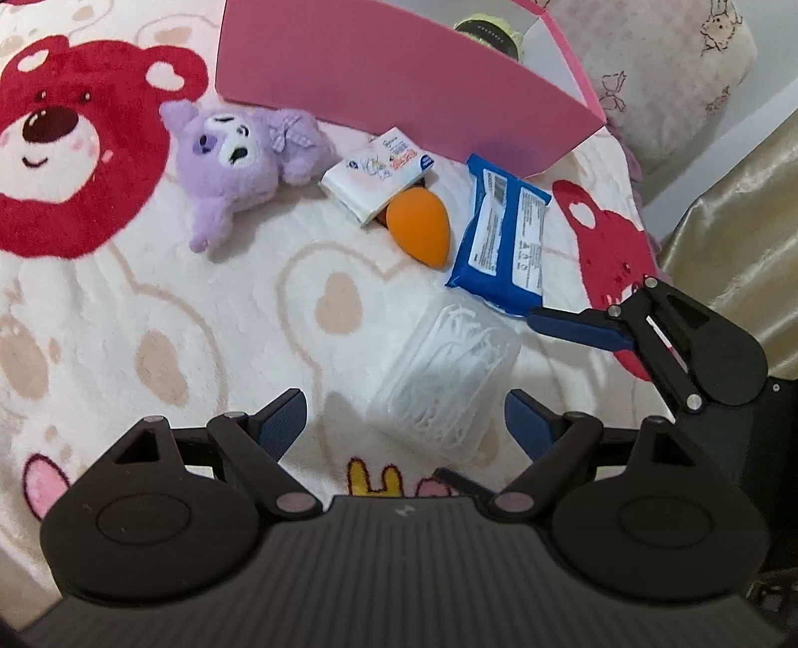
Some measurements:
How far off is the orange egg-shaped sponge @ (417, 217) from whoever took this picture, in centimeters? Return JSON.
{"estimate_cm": 23}
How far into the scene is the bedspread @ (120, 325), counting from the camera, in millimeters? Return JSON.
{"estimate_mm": 153}
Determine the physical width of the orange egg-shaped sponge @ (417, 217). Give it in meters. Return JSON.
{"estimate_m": 0.04}
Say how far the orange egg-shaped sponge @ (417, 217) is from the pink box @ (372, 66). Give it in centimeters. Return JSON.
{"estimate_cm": 11}
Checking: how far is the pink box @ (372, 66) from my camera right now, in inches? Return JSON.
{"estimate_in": 8}
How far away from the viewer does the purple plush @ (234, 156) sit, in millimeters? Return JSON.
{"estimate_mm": 180}
